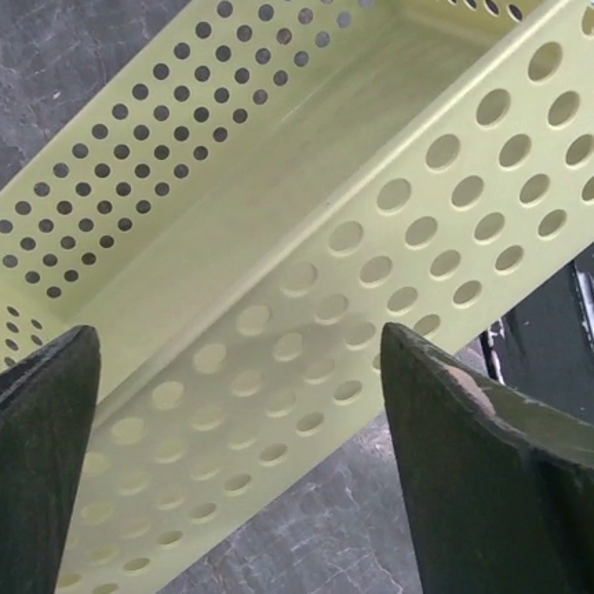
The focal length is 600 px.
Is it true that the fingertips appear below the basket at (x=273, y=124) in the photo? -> Yes
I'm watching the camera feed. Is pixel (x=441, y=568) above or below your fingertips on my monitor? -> Below
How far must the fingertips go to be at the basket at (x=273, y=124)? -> About 207 millimetres
